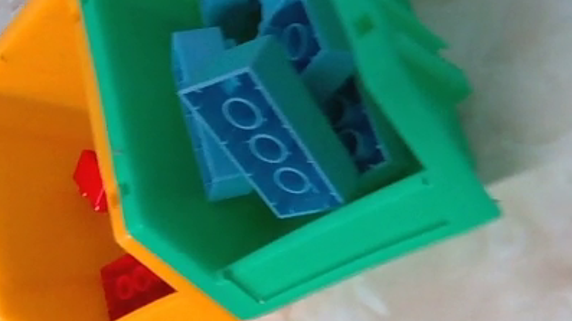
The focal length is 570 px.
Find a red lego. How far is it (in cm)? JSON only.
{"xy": [88, 177], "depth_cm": 31.6}
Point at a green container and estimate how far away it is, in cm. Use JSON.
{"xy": [254, 261], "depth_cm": 22.0}
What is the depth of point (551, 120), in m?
0.202
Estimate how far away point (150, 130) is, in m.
0.229
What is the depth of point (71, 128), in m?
0.335
